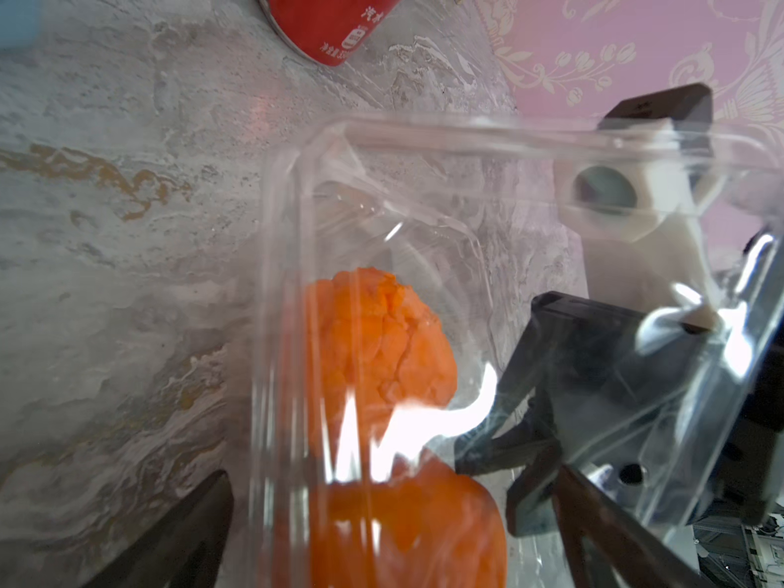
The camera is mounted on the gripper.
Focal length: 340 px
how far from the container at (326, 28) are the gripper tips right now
20 cm in a straight line.
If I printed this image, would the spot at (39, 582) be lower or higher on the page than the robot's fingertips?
In the image, the spot at (39, 582) appears lower than the robot's fingertips.
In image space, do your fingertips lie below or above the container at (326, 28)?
In the shot, the fingertips are below the container at (326, 28).
